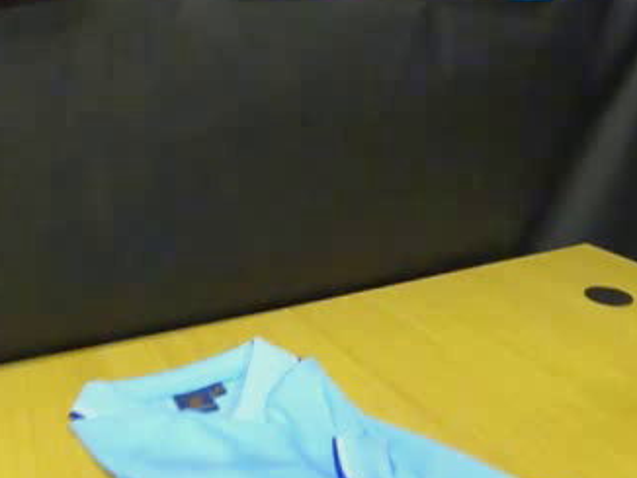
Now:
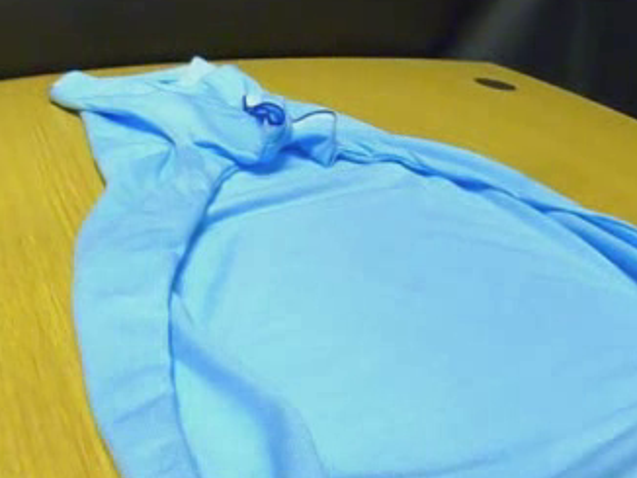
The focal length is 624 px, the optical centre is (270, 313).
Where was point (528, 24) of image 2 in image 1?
[616, 187]
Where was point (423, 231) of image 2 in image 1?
out of view
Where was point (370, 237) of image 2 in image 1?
out of view
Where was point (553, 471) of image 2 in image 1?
out of view
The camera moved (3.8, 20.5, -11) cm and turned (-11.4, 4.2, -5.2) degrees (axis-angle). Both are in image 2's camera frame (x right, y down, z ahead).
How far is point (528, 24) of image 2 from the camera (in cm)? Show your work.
Same point in image 1: (616, 187)
Lens distortion: too large to triangulate
Depth: about 78.6 cm
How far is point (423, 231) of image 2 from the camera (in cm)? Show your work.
Same point in image 1: out of view, so can't triangulate
Depth: about 32.7 cm
